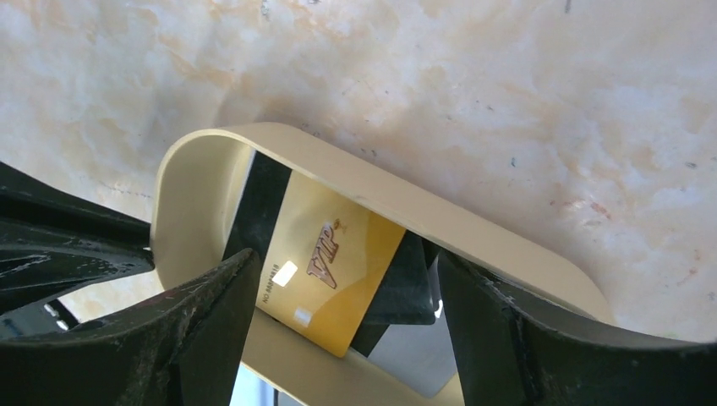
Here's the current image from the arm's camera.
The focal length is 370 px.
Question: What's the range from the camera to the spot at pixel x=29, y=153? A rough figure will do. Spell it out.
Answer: two hundred fifty millimetres

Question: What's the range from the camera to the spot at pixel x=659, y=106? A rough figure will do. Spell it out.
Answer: one hundred sixteen millimetres

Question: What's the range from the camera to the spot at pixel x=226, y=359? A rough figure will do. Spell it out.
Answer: one hundred eight millimetres

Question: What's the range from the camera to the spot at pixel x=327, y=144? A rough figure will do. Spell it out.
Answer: one hundred fifty-five millimetres

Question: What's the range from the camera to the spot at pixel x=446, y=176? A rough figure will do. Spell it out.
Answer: one hundred forty-eight millimetres

